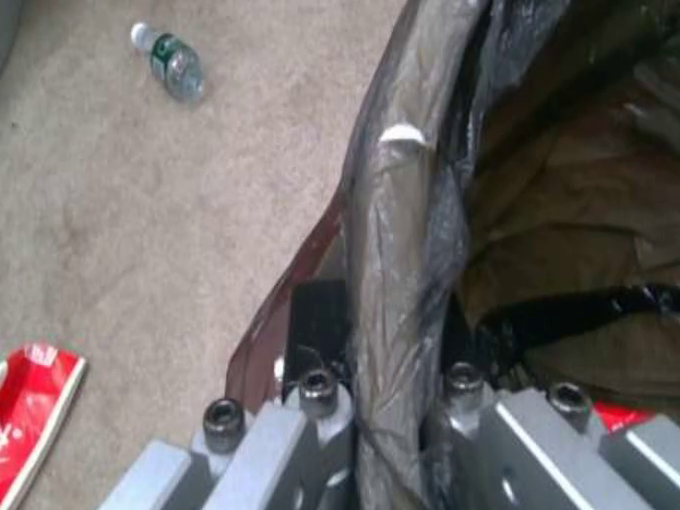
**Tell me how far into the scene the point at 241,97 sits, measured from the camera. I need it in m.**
0.744m.

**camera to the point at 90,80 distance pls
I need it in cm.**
77.5cm.

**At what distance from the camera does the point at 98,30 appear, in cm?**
84.0cm.

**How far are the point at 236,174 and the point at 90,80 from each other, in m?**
0.313m.

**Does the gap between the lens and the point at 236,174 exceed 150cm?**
No.

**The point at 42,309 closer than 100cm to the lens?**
Yes.

